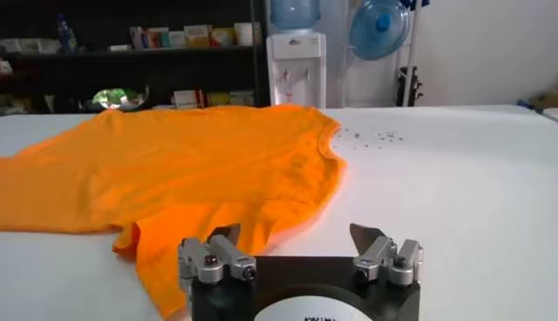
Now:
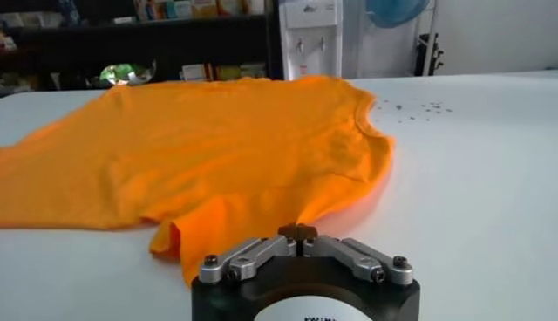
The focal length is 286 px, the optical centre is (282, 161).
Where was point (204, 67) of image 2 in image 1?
[195, 93]
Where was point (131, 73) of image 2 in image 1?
[123, 97]
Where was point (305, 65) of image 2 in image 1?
[291, 94]
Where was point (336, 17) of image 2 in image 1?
[320, 49]
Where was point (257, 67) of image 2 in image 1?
[246, 94]
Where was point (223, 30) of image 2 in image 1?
[214, 60]
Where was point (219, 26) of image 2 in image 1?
[210, 55]
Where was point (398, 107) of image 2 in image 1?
[356, 136]
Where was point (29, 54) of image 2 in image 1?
[24, 78]
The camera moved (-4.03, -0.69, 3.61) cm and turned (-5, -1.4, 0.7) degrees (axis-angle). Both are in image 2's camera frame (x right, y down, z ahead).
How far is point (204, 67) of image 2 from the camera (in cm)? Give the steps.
Same point in image 1: (195, 93)
Lens distortion: small
Corrected for the turn = (195, 93) rotated by (5, 1.4, -0.7) degrees = (200, 68)
Parallax in x = 200 − 204 = -4 px, too small to triangulate
Depth ≈ 180.8 cm
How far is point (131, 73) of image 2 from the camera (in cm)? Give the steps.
Same point in image 1: (123, 97)
Lens distortion: small
Corrected for the turn = (123, 97) rotated by (5, 1.4, -0.7) degrees = (128, 73)
Parallax in x = 128 − 131 = -3 px, too small to triangulate
Depth ≈ 172.0 cm
